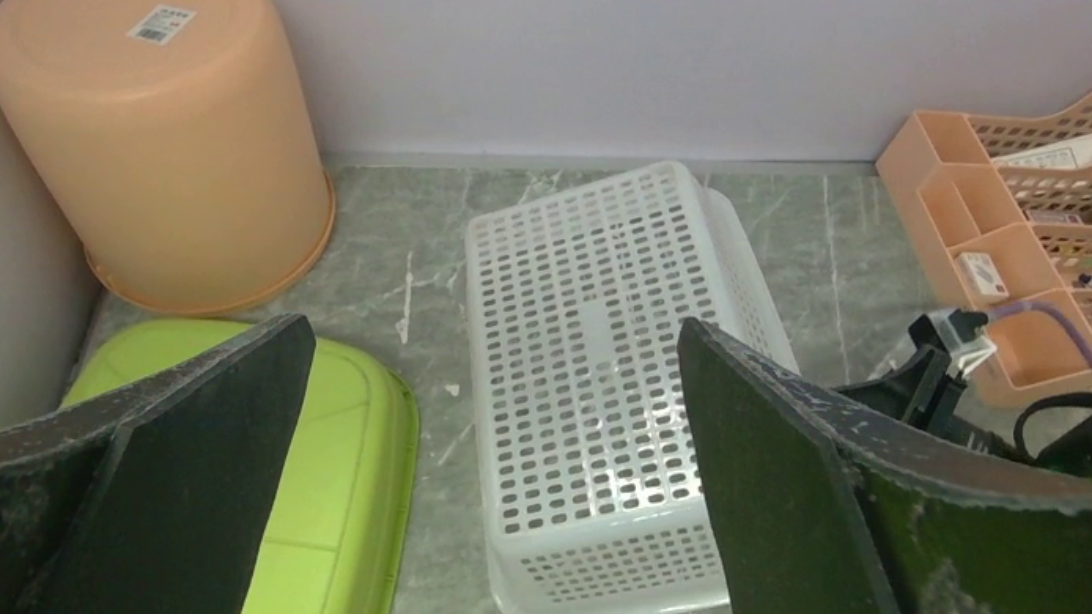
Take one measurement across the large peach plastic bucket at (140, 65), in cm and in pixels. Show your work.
True span: about 21.2 cm
Opposite edges: (49, 188), (293, 66)
Span in the image = sqrt((293 - 49)^2 + (188 - 66)^2) = 273 px
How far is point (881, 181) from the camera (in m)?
0.829
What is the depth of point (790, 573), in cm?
8.9
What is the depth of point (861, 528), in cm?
7.0
